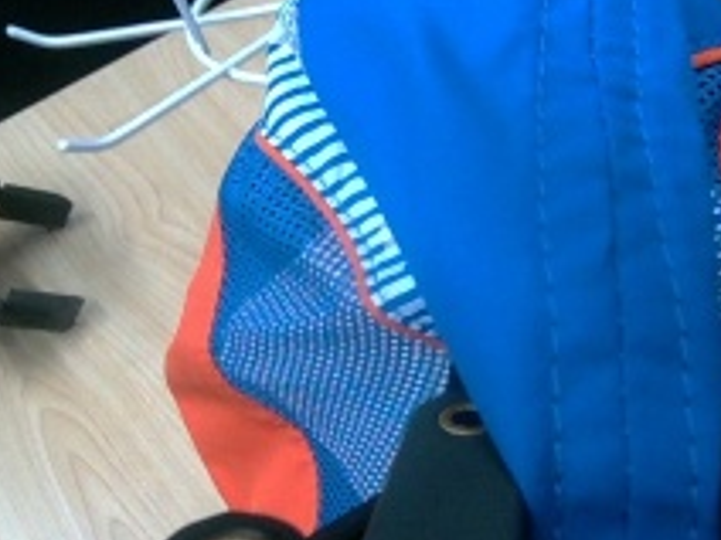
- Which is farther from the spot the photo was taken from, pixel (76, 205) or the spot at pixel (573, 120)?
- Pixel (76, 205).
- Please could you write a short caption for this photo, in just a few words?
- Blue fabric with mesh, stripes and orange trim
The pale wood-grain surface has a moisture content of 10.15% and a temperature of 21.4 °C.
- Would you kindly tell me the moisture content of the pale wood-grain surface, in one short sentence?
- The moisture content of the pale wood-grain surface is 10.15%.
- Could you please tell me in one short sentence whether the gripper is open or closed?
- I'm afraid the photo doesn't show the gripper clearly enough to tell whether it is open or closed.
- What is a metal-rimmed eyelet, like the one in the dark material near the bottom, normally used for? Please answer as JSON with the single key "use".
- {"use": "passing a cord, lace or hook through material"}
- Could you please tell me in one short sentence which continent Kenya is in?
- Kenya is in Africa.
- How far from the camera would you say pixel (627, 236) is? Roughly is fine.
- 75 mm.
